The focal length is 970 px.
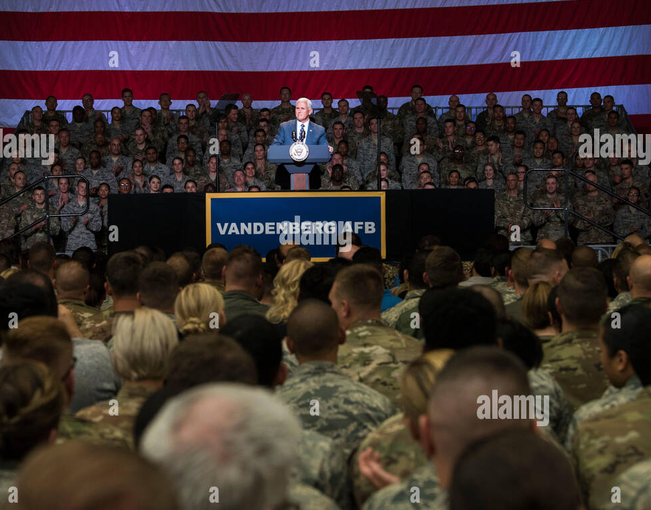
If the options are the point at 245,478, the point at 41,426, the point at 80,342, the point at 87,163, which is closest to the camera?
the point at 245,478

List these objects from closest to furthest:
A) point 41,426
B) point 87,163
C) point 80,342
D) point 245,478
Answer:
1. point 245,478
2. point 41,426
3. point 80,342
4. point 87,163

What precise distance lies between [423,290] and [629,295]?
1.25 metres

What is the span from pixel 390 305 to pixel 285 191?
3.28 m

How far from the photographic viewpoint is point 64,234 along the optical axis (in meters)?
13.2

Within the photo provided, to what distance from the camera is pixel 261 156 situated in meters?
13.1

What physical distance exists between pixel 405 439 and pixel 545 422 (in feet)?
2.41

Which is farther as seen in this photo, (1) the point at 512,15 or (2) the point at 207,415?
(1) the point at 512,15

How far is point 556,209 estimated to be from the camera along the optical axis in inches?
455

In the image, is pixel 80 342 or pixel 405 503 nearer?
pixel 405 503

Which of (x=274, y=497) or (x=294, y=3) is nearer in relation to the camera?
(x=274, y=497)

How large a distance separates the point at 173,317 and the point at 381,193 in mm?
5342

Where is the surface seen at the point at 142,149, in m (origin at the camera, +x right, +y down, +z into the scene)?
(-2.57, -1.49, 13.65)

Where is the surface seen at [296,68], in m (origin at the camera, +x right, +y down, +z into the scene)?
(-0.46, -2.91, 15.19)

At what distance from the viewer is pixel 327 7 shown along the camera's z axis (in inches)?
592

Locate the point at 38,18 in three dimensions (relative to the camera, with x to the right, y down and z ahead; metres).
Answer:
(-4.43, -3.65, 15.00)

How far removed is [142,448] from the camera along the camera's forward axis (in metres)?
1.63

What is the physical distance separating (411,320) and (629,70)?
10.8 metres

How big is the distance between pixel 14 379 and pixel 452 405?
105cm

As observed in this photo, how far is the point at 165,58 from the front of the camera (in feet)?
49.4

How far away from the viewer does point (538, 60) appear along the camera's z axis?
583 inches

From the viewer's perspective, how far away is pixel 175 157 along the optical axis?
13.0 m

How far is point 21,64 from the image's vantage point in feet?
49.3
